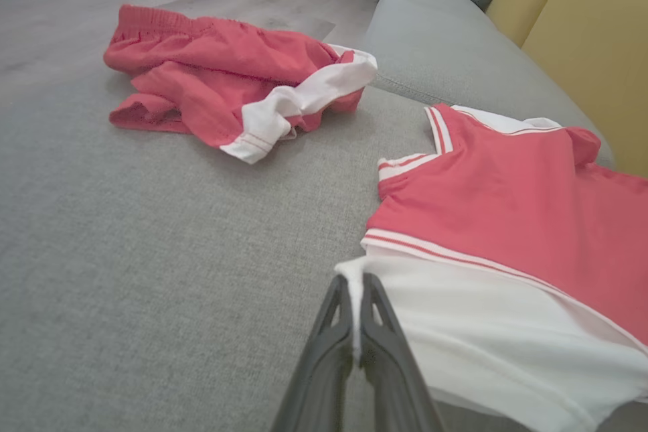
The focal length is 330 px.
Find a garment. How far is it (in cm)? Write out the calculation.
Position in the image: (234, 81)
Opposite edges: (106, 51), (321, 111)
Span in pixels = √((321 − 106)² + (111 − 51)²) = 223 px
Real span ≈ 17.0 cm
Depth = focal length × real span / span in pixels = 330 × 17.0 / 223 = 25.2 cm
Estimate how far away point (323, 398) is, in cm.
6.3
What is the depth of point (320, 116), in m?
0.26
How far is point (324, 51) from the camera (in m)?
0.29
